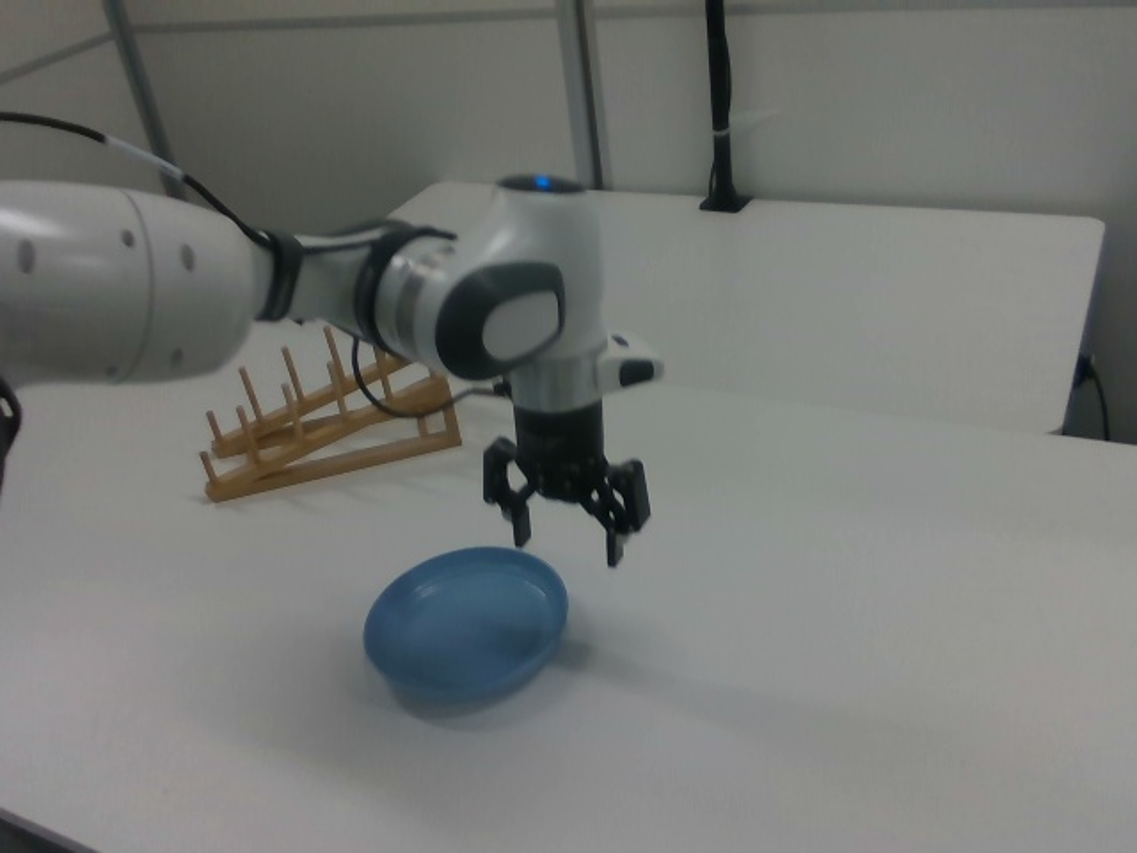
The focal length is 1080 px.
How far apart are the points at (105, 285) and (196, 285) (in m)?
0.048
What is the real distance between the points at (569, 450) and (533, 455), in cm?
3.1
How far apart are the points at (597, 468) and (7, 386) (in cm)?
48.9
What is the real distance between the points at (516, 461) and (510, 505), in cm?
4.7
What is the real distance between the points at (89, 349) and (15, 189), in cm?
8.6
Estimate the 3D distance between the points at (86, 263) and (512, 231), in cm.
30.8
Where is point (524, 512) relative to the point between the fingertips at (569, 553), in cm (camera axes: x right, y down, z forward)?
-4.0, -3.7, 0.3
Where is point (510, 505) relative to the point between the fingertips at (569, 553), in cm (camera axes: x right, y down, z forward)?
-5.2, -4.5, -1.6
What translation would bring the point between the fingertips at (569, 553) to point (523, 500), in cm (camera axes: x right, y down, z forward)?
-4.0, -5.0, -3.1
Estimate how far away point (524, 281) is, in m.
0.758
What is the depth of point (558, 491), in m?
0.929
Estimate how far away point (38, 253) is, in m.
0.528
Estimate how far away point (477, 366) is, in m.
0.761
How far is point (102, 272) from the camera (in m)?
0.546
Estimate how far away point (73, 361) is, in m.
0.558
